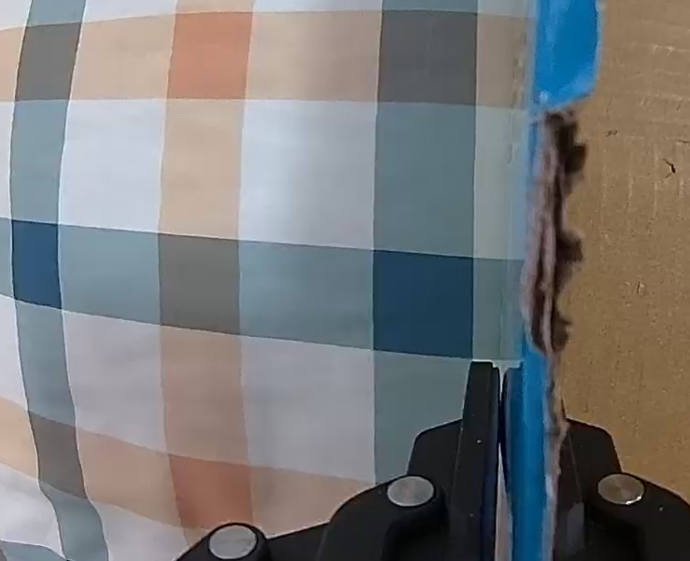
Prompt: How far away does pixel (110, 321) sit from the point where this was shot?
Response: about 19.5 centimetres

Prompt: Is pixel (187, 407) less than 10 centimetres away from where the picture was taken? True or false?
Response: false

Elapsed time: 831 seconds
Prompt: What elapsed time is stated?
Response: The stated elapsed time is 831 seconds.

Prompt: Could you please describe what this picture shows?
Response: The picture shows a black two-fingered gripper at the blue-taped edge of a plaid-patterned surface, with torn brown material along the edge and a tan surface to the right.

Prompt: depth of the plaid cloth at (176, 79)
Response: about 18.2 centimetres

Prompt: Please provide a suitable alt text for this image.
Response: A black gripper closes around a blue-taped edge beside a plaid surface.

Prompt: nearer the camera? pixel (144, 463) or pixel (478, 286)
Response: pixel (478, 286)

